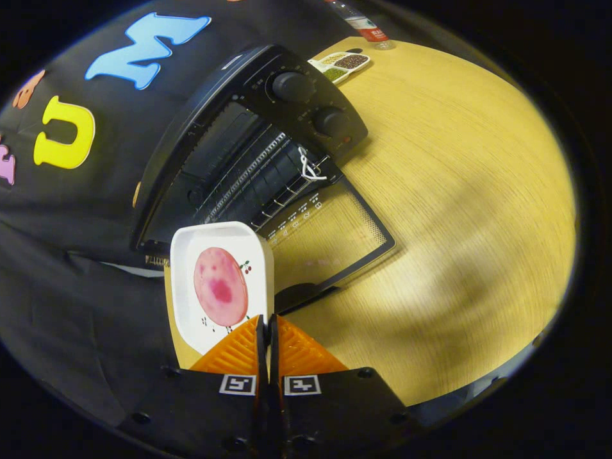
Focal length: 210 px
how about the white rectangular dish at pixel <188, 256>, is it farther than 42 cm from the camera nope
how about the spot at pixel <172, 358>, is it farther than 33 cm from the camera yep
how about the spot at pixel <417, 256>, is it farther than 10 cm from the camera yep
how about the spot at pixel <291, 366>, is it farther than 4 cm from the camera yep
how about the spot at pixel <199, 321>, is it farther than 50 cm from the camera nope
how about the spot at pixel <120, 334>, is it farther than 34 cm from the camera yep
